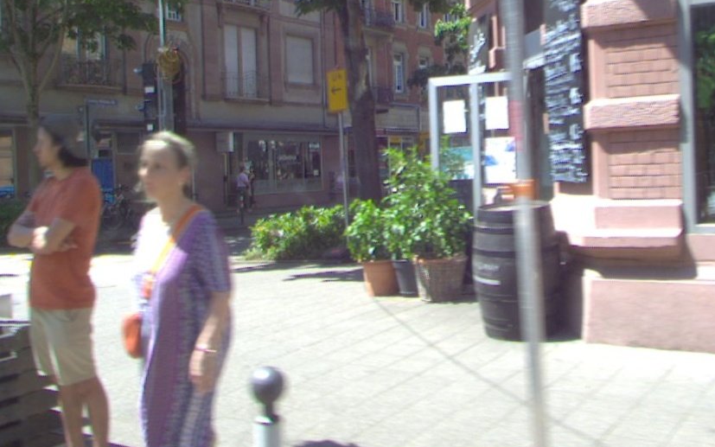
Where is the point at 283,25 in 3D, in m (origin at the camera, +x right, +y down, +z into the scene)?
(-3.10, -8.14, 36.23)

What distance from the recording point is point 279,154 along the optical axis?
40.9 metres

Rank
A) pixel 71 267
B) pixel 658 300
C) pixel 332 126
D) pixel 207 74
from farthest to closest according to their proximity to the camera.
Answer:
1. pixel 332 126
2. pixel 207 74
3. pixel 658 300
4. pixel 71 267

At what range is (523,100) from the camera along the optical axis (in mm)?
8140

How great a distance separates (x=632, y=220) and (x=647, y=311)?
2.01ft

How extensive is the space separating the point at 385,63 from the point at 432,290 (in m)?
35.1

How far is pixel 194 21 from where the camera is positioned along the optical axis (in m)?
32.4

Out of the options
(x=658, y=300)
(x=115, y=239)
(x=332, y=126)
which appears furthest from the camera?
(x=332, y=126)

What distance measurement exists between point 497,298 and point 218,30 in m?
28.9

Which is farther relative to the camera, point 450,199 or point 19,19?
point 19,19

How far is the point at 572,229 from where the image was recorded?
6164mm

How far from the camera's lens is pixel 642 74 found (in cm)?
575

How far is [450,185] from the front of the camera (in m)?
8.37

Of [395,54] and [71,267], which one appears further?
[395,54]

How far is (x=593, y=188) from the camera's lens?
6.02m

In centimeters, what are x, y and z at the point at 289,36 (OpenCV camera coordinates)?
(-291, -780, 3684)

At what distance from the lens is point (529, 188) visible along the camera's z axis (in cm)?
836

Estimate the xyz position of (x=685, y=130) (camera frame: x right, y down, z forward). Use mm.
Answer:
(2423, -661, 6067)

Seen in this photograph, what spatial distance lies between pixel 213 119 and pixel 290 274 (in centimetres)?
2223

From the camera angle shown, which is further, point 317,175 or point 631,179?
point 317,175

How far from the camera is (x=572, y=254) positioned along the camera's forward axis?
6154mm

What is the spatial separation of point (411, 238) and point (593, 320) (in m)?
2.44

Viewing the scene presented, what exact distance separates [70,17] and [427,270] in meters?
18.4
